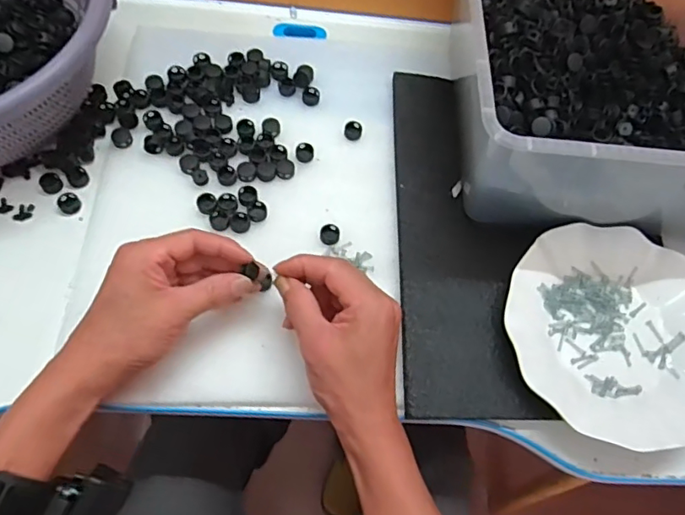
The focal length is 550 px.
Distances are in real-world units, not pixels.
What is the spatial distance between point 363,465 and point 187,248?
0.640ft

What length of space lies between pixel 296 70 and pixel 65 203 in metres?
0.247

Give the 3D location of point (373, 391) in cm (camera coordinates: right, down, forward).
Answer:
(2.2, 9.1, 37.0)

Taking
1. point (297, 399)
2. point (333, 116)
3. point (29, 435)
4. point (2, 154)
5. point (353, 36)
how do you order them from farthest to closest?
point (353, 36)
point (333, 116)
point (2, 154)
point (297, 399)
point (29, 435)

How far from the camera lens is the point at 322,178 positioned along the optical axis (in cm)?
51.2

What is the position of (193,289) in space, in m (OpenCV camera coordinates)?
(-0.105, 0.023, 0.395)

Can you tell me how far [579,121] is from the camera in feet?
1.589

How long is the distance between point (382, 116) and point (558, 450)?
0.341 metres

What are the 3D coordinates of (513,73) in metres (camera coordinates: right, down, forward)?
(0.144, -0.155, 0.455)

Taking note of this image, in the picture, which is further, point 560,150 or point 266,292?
point 266,292

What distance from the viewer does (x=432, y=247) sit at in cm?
47.6

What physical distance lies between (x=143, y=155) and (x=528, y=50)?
0.353 meters

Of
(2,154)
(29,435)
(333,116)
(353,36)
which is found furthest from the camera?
(353,36)

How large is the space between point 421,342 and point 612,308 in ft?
0.557

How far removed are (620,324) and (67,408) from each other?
1.383 feet

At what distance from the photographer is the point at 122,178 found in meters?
0.499

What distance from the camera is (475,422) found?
1.374 ft

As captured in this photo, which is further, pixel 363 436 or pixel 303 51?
pixel 303 51

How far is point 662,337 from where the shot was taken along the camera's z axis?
446 mm

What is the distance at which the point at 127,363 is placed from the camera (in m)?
0.373

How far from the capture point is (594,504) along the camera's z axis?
114.2 cm

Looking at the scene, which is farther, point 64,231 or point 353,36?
point 353,36

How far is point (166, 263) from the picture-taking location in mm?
392
